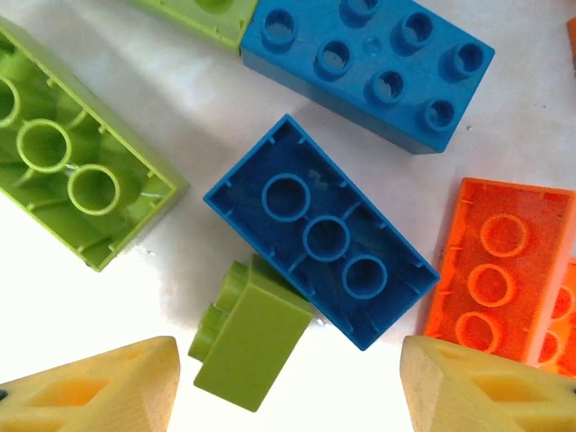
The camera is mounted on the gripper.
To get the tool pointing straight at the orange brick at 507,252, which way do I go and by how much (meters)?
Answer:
The move is 0.065 m right and 0.018 m up.
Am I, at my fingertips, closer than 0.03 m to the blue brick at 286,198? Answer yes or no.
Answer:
No
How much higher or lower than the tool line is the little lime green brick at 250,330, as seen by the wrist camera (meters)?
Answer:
Looks like 0.008 m up.
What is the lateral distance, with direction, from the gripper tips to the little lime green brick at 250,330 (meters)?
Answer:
Just about 0.010 m left.
